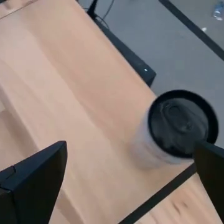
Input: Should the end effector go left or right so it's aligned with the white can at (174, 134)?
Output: right
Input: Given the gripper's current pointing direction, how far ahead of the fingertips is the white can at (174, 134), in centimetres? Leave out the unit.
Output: 4.0
